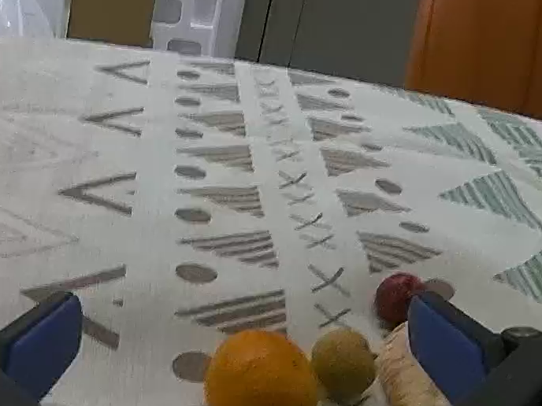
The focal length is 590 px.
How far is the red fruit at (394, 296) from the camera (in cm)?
27.9
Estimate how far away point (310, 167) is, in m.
0.375
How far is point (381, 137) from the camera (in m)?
0.427
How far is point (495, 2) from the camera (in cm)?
73.1
